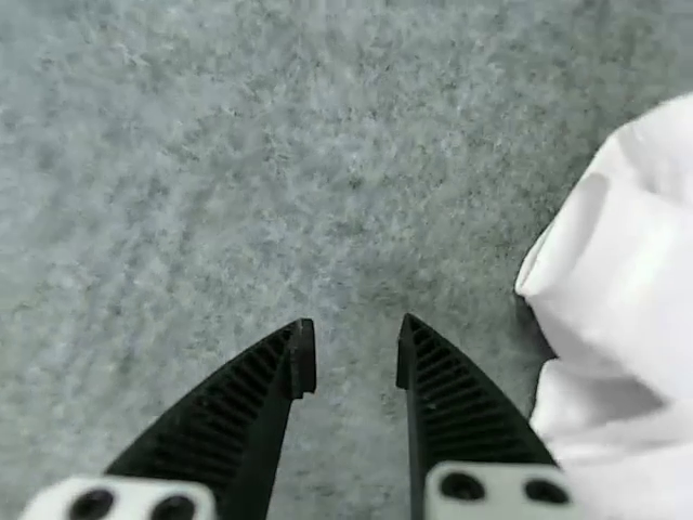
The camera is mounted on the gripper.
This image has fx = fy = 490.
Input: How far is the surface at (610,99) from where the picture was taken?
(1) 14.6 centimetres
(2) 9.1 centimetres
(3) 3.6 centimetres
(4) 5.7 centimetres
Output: 1
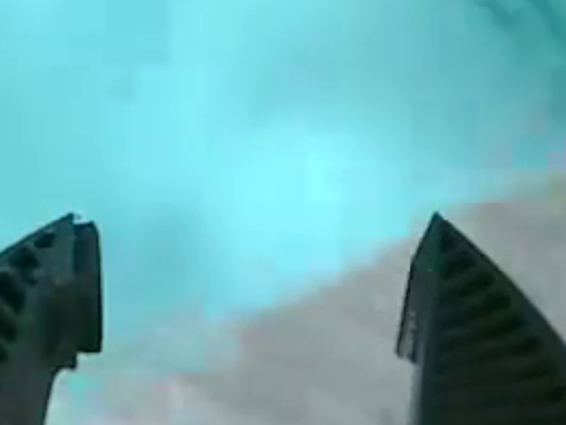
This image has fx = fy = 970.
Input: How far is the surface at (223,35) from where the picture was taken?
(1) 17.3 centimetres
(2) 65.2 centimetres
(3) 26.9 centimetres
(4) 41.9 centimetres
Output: 1
